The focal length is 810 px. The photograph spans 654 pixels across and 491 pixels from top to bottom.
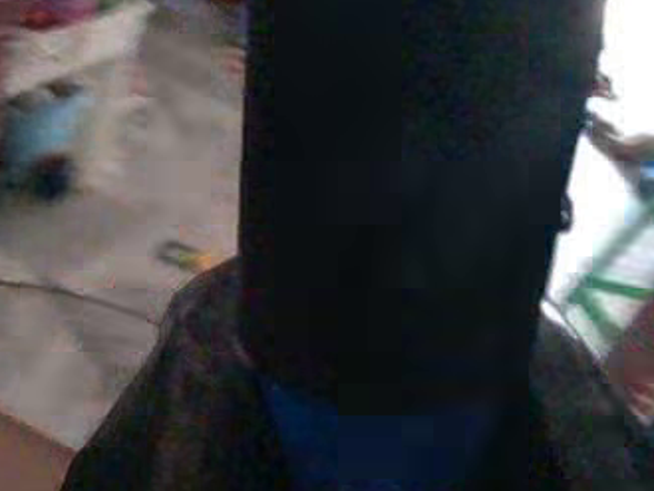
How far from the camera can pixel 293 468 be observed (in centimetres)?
6.7

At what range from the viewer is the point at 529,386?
0.070 m

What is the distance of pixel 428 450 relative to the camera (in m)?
0.067

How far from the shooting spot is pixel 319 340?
63 millimetres

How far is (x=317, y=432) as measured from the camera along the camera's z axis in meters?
0.066

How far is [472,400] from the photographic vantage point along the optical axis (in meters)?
0.066

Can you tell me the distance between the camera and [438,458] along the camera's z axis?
67 millimetres

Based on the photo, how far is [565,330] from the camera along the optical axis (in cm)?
7.6

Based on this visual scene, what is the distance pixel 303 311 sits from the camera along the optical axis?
63mm
